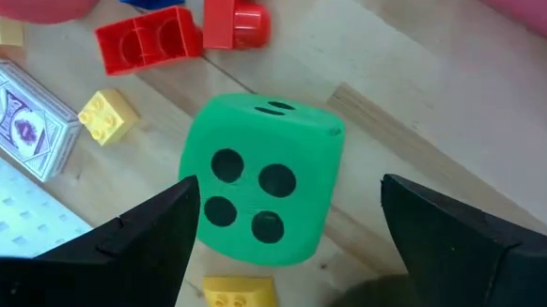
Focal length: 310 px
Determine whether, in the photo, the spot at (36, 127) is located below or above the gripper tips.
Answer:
above
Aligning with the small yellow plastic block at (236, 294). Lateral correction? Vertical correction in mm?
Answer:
37 millimetres left / 143 millimetres down
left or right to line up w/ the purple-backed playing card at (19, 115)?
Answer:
left
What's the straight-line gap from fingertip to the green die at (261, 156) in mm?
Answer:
about 39 millimetres
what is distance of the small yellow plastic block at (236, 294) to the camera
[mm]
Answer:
about 242 millimetres
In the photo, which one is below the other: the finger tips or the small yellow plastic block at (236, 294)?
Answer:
the small yellow plastic block at (236, 294)
